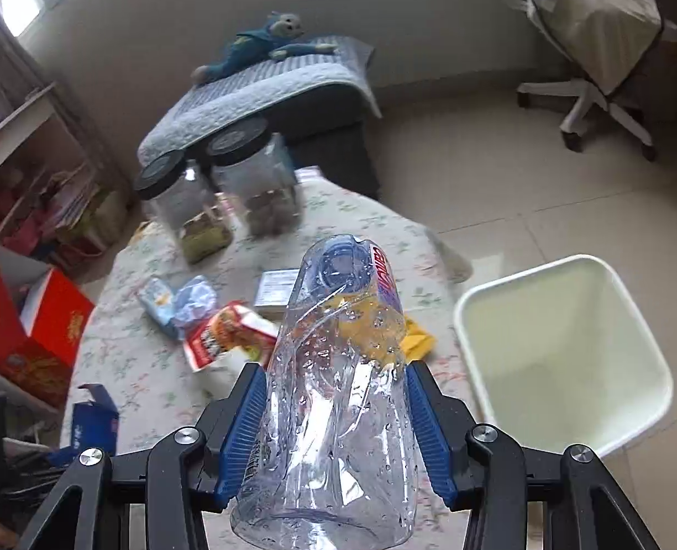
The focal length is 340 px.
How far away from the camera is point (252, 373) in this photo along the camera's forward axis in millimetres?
102

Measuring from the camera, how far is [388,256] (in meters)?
0.42

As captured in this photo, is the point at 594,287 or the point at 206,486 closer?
the point at 206,486

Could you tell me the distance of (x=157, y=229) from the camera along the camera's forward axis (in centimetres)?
61.4

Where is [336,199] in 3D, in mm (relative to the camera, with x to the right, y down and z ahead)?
(-3, -121, 534)

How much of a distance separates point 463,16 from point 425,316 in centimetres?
127.0

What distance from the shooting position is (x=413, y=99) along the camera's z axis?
124.2 cm

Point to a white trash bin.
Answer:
[566,354]

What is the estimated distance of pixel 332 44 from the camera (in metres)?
0.73

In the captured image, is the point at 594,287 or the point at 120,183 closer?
the point at 594,287

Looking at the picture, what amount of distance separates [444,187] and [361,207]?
1.528 feet

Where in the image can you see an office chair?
(583,22)

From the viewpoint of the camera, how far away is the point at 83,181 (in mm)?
1079

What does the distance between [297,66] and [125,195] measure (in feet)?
3.55

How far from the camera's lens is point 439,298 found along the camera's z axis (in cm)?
37.3

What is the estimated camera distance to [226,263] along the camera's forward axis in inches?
19.85

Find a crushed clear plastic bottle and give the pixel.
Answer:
(334, 392)

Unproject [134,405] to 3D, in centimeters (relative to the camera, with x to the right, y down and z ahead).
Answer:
(-28.4, 18.0, 38.6)

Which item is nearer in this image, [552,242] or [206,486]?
[206,486]

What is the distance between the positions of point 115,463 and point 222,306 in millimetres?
403
